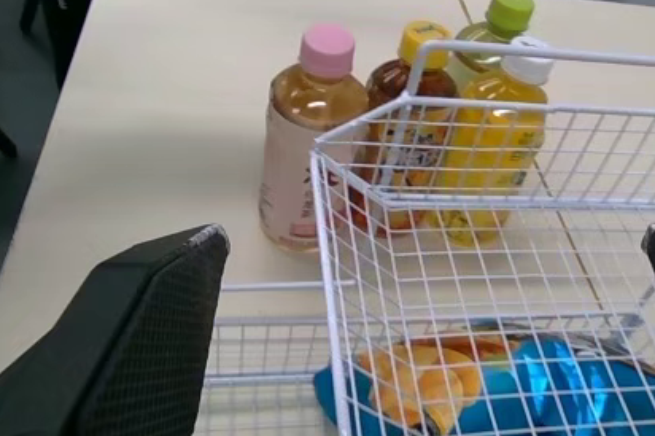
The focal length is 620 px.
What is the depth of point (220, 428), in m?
0.345
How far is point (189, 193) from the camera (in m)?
0.455
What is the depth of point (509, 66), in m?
0.391
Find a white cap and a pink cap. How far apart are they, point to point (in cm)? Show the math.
White cap: pixel (530, 70), depth ≈ 38.5 cm
Pink cap: pixel (325, 51), depth ≈ 35.1 cm
Difference in the image plane ≈ 12.4 cm
Depth difference = 38.5 - 35.1 = 3.4 cm
Straight-line distance = √(difference in the image plane² + depth difference²) = √(12.4² + 3.4²) = 12.9 cm
